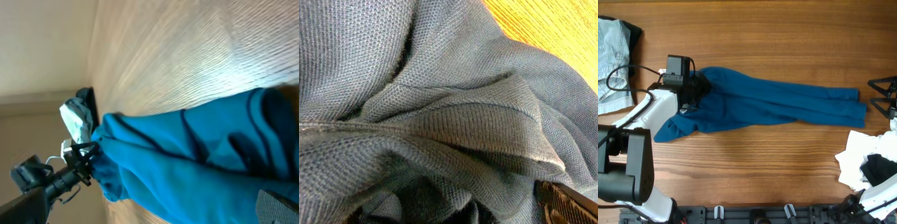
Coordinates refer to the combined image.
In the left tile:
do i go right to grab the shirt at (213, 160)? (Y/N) Y
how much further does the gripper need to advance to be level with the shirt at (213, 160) Around 8.4 cm forward.
